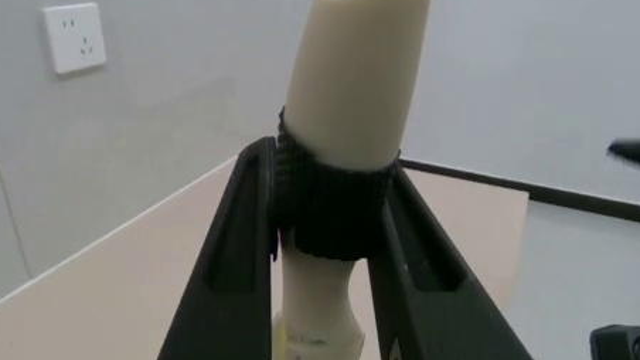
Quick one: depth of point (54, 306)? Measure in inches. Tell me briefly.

From where the picture was taken, point (54, 306) is about 22.7 in away.

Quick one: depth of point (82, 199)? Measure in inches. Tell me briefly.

From where the picture was taken, point (82, 199) is about 26.5 in away.

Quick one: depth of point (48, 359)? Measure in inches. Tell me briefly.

From where the picture was taken, point (48, 359) is about 19.7 in away.

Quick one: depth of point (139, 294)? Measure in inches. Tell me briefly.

From where the picture was taken, point (139, 294) is about 24.2 in away.

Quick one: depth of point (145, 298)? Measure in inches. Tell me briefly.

From where the picture was taken, point (145, 298) is about 23.9 in away.

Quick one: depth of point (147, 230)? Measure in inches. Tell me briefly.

From where the picture was taken, point (147, 230) is about 29.6 in away.

